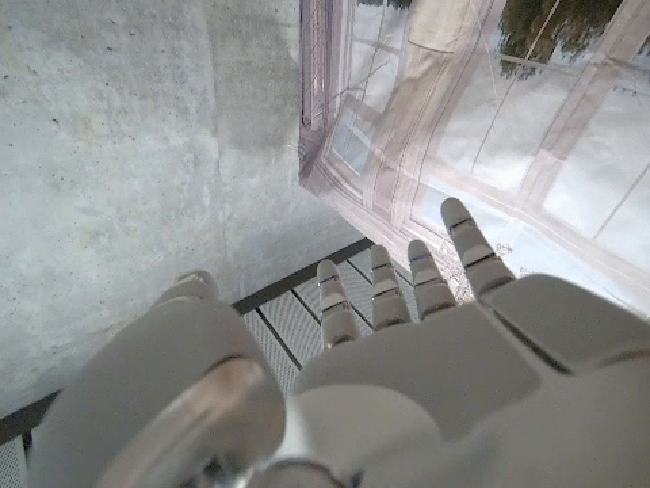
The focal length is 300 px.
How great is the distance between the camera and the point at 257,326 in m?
1.411

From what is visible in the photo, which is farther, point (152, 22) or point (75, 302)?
point (75, 302)

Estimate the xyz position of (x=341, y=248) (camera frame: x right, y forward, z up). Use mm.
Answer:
(113, 1838, -27)

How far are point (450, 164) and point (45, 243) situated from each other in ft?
3.300

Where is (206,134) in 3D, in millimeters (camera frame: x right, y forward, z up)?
(-353, 954, 303)

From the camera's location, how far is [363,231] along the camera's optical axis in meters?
0.824

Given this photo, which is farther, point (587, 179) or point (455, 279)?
point (455, 279)

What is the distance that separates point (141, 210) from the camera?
3.136ft

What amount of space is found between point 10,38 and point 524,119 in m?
0.916

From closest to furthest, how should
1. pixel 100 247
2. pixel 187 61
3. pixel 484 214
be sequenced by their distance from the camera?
pixel 484 214, pixel 187 61, pixel 100 247

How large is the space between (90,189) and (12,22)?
334 mm

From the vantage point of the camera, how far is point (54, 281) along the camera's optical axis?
914 mm

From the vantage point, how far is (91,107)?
75.4cm

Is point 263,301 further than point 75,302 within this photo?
Yes

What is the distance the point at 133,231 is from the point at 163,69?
44.3 cm

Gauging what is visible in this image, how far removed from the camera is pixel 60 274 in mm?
914

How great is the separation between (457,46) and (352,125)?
0.304m

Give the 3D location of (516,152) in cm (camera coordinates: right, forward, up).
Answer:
(28.1, 41.9, 12.3)

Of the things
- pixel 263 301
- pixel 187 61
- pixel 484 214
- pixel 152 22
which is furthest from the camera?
pixel 263 301

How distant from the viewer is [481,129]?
0.462 m

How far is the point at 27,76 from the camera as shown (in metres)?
0.666

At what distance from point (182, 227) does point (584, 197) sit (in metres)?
1.082

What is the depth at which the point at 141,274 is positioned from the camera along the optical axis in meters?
1.075
